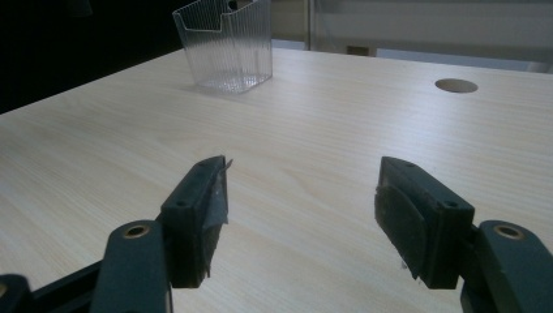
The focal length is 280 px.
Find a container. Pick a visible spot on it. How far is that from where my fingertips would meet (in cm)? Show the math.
Where the fingertips would meet: pixel (298, 172), depth ~ 11.2 cm
Container: pixel (223, 26), depth ~ 35.0 cm
Forward = object depth - fingertip depth = 35.0 - 11.2 = 23.8 cm
Right of the fingertips ~ -7.4 cm
Down from the fingertips ~ -16.7 cm
Straight-line distance = sqrt(forward**2 + right**2 + down**2) = sqrt(23.8**2 + (-7.4)**2 + (-16.7)**2) = 30.0 cm
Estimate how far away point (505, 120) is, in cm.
29.7
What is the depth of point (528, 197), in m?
0.21
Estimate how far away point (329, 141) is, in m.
0.29
